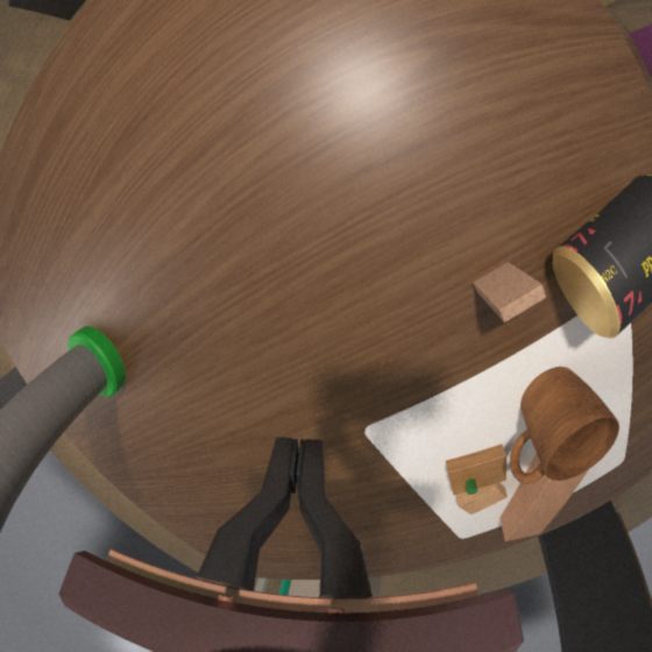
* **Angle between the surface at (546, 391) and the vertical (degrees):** 5
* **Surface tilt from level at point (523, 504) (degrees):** 89
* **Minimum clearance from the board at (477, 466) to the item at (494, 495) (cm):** 0.7
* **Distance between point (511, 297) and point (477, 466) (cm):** 19.4
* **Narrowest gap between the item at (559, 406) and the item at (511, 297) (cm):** 9.9
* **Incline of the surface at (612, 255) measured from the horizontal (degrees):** 48
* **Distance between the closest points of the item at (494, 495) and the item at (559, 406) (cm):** 6.5
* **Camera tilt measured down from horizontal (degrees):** 63
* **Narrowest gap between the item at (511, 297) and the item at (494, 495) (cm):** 22.9
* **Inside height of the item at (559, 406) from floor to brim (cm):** 6.7
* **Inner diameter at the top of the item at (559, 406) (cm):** 7.2
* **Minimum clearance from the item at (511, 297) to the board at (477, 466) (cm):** 17.3
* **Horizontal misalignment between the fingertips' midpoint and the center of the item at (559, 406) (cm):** 21.6
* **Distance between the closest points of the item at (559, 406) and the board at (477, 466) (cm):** 1.2
